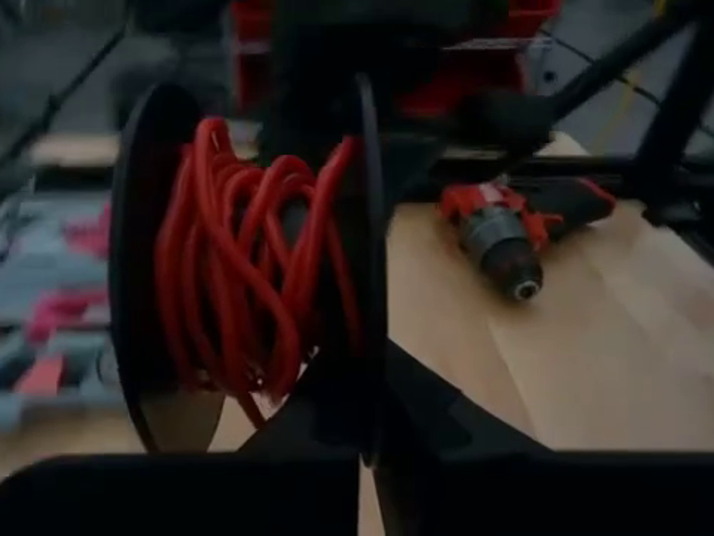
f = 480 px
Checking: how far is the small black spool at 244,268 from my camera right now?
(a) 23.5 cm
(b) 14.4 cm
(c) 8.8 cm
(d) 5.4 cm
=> c
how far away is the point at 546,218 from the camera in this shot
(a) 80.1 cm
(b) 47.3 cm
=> b
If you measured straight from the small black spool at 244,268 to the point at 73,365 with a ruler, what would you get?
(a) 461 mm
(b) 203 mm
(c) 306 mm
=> c
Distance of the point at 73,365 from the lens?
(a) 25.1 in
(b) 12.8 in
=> b
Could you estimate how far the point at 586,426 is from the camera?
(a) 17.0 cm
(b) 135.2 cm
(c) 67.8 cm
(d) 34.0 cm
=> d
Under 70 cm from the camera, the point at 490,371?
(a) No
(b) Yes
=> b
